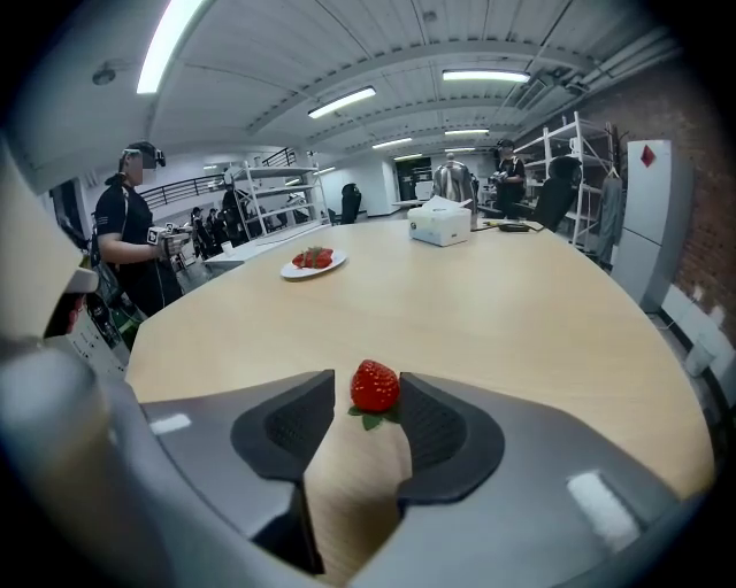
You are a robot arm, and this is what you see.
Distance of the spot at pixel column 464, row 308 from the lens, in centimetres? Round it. 18
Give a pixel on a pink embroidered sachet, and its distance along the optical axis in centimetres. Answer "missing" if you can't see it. missing
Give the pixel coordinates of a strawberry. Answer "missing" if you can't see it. column 376, row 385
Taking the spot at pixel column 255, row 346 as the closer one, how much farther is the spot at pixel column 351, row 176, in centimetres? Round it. 475
